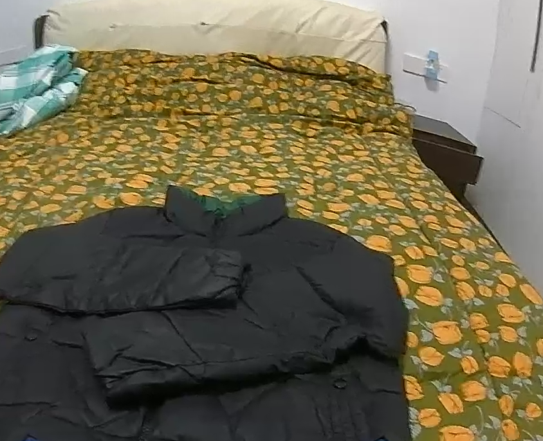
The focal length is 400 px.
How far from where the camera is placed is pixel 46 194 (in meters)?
0.803

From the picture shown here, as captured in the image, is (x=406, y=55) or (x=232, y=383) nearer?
(x=232, y=383)

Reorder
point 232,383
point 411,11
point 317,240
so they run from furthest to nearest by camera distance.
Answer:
point 411,11 > point 317,240 > point 232,383

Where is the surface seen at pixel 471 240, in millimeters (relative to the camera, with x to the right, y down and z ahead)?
(426, 19, 774)

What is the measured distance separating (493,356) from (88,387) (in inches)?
21.06

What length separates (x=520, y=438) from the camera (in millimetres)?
372

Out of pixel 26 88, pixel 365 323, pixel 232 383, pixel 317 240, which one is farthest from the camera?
pixel 26 88

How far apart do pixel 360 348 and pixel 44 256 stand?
485mm

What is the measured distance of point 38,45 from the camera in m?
1.782

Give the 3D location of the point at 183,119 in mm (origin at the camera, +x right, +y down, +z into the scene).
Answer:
(-298, -372, 1382)

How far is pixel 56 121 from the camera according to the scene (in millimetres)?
1362

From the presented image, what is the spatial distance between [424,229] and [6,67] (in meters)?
2.371

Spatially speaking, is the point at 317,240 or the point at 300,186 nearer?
the point at 317,240

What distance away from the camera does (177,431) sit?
316 mm

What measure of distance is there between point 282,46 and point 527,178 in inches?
48.70

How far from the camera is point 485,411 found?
40.9cm

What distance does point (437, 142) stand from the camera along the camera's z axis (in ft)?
5.522

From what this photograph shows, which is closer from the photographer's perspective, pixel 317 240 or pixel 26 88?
pixel 317 240

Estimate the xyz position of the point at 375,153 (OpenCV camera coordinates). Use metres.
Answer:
(0.328, -0.221, 1.224)

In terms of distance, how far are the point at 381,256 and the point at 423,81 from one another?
65.31 inches

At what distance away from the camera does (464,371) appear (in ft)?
1.524

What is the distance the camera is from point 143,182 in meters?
0.891

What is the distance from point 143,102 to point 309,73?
69.8cm
